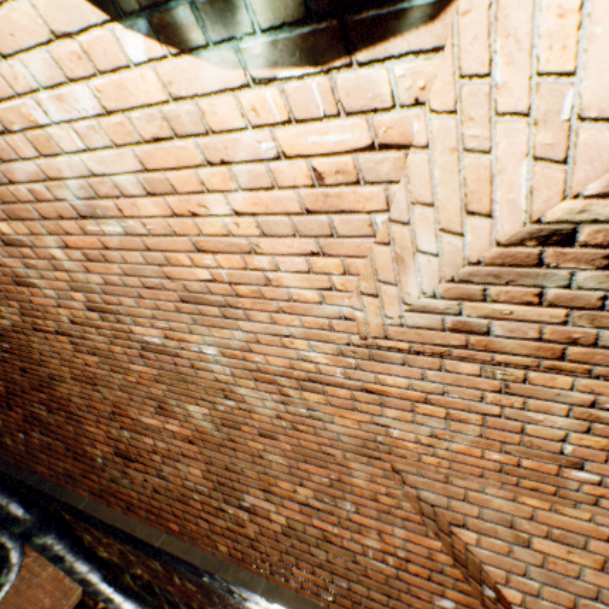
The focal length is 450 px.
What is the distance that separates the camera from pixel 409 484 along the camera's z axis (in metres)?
2.34

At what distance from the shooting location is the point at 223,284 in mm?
2115

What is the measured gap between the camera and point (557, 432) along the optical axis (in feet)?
5.55

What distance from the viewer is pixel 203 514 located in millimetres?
3876

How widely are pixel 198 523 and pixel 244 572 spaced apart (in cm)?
61

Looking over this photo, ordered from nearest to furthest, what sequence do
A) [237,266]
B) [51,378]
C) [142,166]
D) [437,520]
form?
[142,166] → [237,266] → [437,520] → [51,378]

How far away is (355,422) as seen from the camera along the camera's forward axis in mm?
2306

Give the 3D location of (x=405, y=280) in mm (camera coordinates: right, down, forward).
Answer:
(342, -76, 1530)

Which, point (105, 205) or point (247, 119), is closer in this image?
point (247, 119)

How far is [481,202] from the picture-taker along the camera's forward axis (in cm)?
114

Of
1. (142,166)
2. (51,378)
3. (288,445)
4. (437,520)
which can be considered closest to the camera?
(142,166)

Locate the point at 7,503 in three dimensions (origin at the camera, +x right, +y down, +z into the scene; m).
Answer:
(-5.51, 3.73, 8.40)

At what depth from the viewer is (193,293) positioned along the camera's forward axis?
228 centimetres

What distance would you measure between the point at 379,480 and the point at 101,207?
1.99 meters

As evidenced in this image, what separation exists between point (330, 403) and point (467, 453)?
715 millimetres

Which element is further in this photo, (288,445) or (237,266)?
(288,445)

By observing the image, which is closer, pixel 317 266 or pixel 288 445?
pixel 317 266

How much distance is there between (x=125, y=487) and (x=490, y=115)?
4.68 meters

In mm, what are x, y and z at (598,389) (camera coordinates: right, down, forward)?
(1013, 295, 1493)

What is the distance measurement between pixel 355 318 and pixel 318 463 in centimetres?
128

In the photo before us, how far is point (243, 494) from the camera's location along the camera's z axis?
3396 millimetres

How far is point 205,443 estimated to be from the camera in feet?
10.9

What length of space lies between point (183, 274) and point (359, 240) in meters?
1.00
